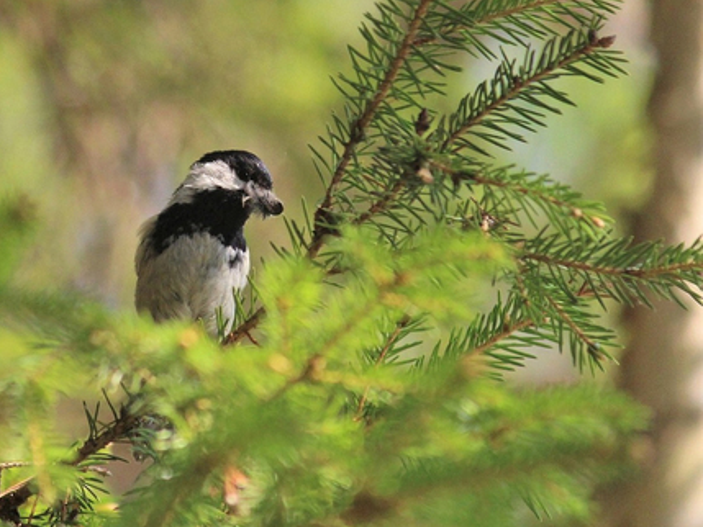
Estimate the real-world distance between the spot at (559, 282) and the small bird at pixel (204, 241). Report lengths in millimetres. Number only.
156
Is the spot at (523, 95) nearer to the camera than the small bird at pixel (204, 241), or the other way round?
spot at (523, 95)
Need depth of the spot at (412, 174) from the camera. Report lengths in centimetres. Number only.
29.4
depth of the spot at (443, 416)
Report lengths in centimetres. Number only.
23.9
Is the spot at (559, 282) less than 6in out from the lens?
No
